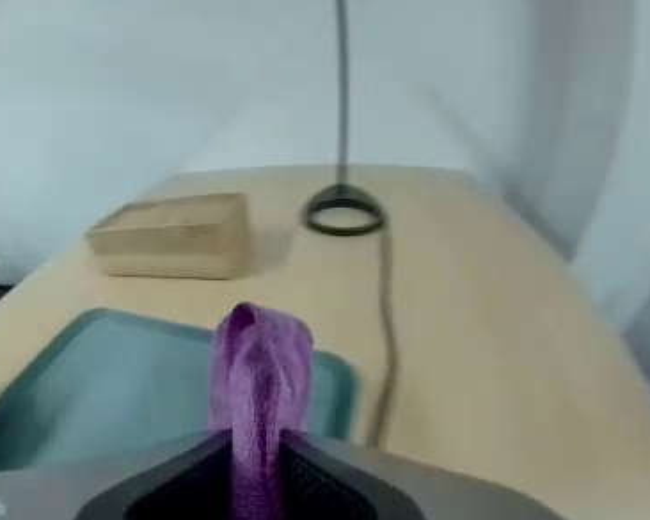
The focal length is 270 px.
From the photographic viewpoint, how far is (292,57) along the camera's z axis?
65.9cm

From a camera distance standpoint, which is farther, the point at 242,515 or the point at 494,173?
the point at 494,173

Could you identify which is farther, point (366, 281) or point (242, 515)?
point (366, 281)

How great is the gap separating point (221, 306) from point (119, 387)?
0.454 ft

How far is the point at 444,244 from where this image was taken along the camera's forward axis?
0.39 meters

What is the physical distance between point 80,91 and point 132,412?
1.14m

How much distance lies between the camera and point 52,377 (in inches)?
6.70

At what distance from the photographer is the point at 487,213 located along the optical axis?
1.602ft

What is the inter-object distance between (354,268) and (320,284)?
0.179 ft

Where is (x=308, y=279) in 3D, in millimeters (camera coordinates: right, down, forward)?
(-20, 24, 328)

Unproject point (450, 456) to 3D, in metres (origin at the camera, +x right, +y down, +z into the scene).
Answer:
(0.092, 0.128, 0.151)

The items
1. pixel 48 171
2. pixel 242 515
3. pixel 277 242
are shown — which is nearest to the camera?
pixel 242 515

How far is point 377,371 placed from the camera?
0.703 feet

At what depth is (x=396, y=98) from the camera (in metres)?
0.70

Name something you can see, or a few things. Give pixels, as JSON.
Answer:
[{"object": "cloth", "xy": [258, 389]}]

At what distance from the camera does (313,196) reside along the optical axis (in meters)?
0.54

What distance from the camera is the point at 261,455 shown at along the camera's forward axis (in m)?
0.07

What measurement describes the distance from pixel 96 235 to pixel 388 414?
1.341ft
